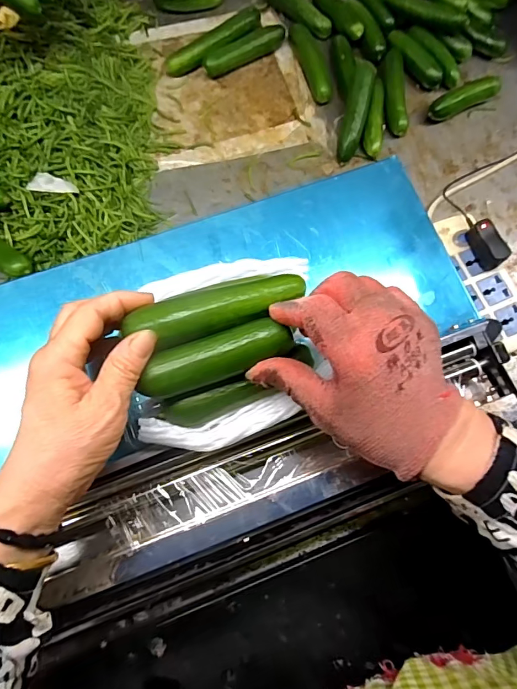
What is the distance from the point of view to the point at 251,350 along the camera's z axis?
0.913 feet

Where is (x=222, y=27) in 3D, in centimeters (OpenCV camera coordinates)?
(-5.2, -45.1, 60.3)

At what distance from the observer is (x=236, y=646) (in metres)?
0.338

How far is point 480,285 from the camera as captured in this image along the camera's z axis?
516mm

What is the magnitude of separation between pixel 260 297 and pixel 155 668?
0.300m

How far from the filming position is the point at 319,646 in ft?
1.114

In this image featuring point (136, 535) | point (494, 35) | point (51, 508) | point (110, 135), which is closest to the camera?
point (51, 508)

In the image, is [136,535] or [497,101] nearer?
[136,535]

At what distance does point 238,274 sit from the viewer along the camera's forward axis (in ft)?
1.108

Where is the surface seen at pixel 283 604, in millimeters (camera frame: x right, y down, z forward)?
(21, 211, 345)

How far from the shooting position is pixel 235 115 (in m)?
0.606

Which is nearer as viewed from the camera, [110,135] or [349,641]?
[349,641]

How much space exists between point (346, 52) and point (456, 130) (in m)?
0.191

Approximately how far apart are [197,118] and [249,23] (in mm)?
162

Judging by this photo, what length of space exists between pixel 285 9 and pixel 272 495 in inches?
27.11

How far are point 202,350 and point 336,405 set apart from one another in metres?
0.092

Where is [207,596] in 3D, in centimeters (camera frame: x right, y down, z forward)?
(-4.2, 20.8, 35.1)

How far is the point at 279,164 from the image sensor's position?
586 mm

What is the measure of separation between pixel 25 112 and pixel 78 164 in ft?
0.358

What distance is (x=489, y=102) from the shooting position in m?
0.614

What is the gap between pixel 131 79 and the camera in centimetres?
59.6

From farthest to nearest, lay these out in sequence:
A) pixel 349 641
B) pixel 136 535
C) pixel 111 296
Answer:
pixel 349 641, pixel 136 535, pixel 111 296

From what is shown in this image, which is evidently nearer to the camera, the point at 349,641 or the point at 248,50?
the point at 349,641
